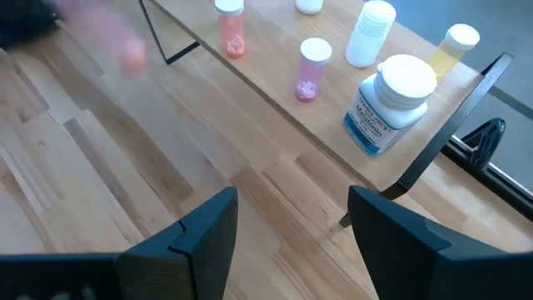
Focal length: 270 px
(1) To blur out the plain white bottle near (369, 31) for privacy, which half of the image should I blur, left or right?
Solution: Right
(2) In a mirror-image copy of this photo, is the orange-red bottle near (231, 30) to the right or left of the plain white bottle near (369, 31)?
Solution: Right
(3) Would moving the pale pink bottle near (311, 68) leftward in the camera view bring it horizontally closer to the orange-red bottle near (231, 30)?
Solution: Yes
